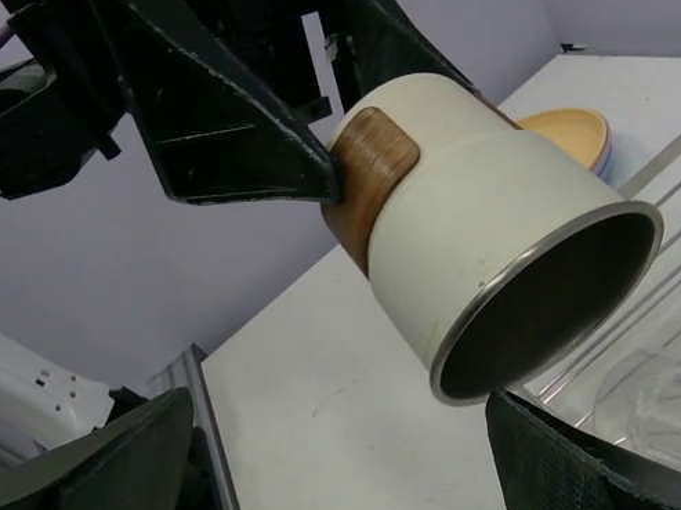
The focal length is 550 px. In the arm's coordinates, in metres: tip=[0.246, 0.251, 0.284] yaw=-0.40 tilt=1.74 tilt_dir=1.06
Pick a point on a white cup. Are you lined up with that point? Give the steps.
White cup: at (503, 252)
Going straight down, the gripper lands: below the image
Offset right in the image ≈ 0.055 m
Offset up in the image ≈ -0.002 m
Image right, in the arm's axes = (cos(yaw), sin(yaw)) = (cos(-0.40), sin(-0.40)) = (0.921, -0.389)
Image up, in the arm's axes = (-sin(yaw), cos(yaw)) = (0.389, 0.921)
Move = offset right × image right + offset up × image up = 0.055 × (0.921, -0.389) + (-0.002) × (0.389, 0.921) = (0.050, -0.023) m
Target = tip + move = (0.246, 0.251) + (0.050, -0.023) = (0.296, 0.228) m
Distance to move = √(0.050² + (-0.023)²) = 0.055 m
Lined up (within 0.02 m)? 0.055 ≥ 0.02, so no
